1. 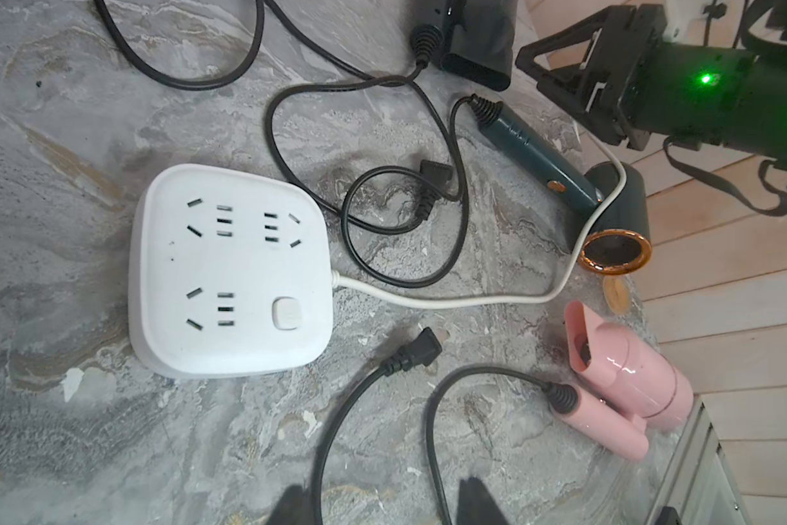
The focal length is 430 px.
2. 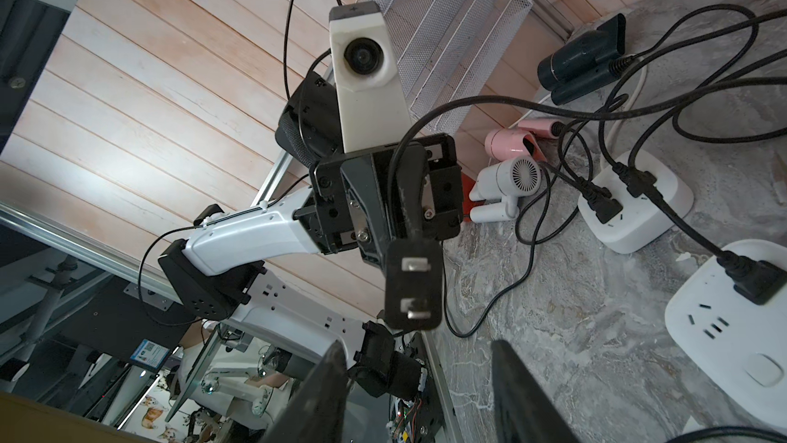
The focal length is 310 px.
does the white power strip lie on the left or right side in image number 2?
right

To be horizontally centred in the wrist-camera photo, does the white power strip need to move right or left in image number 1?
right

